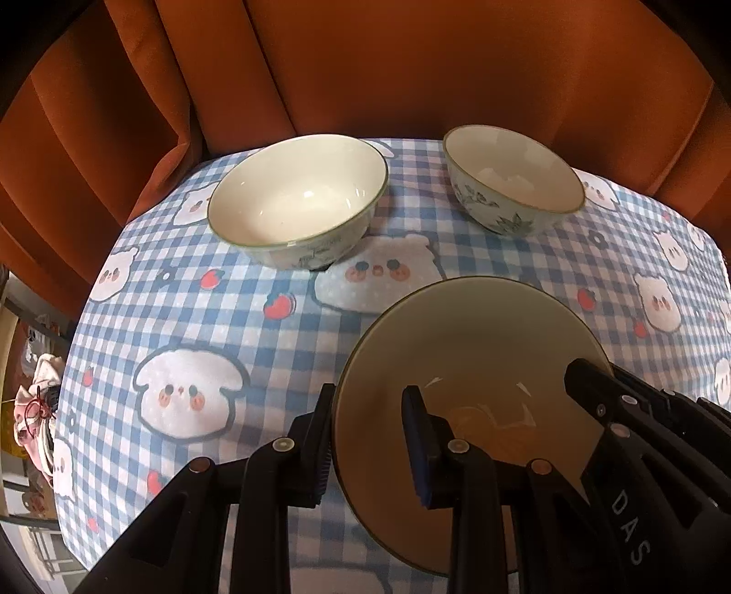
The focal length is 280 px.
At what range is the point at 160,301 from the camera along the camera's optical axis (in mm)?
217

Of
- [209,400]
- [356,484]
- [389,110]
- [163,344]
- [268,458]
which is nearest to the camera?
[268,458]

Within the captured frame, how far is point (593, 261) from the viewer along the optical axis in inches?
8.54

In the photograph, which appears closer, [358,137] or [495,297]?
[495,297]

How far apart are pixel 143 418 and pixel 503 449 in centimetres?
26.3

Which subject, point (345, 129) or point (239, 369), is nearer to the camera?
point (239, 369)

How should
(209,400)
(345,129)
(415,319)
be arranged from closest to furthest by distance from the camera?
(415,319) → (209,400) → (345,129)

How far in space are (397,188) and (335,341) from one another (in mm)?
168

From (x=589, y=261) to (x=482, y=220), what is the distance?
0.451 ft

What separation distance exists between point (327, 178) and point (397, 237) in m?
0.077

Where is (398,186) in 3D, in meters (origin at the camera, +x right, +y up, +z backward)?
(0.031, 0.134, -0.260)

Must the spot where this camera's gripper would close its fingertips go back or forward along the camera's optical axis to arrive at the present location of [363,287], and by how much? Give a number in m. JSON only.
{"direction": "forward", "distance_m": 0.080}

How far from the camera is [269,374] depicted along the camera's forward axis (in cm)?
18.4

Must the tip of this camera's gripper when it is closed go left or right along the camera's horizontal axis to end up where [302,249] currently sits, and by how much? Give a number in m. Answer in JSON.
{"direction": "left", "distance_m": 0.035}

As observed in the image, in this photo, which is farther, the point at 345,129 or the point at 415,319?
the point at 345,129

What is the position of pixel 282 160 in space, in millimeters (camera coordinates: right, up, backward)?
(-70, 131, -196)

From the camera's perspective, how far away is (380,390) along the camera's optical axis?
0.378ft

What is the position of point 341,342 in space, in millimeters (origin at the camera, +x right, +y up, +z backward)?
(-18, -16, -192)

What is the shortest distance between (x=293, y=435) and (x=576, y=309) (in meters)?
0.238

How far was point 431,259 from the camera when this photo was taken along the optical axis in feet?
0.721

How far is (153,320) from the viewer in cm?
20.8

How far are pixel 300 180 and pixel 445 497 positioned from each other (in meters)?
0.231

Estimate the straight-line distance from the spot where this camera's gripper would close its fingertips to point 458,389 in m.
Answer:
0.046

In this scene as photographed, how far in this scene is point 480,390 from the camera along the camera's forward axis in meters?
0.133

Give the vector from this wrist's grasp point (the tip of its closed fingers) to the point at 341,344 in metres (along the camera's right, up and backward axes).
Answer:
(-0.018, 0.018, -0.061)

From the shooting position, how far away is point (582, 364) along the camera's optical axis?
10.1 centimetres

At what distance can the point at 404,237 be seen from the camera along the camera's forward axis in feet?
0.760
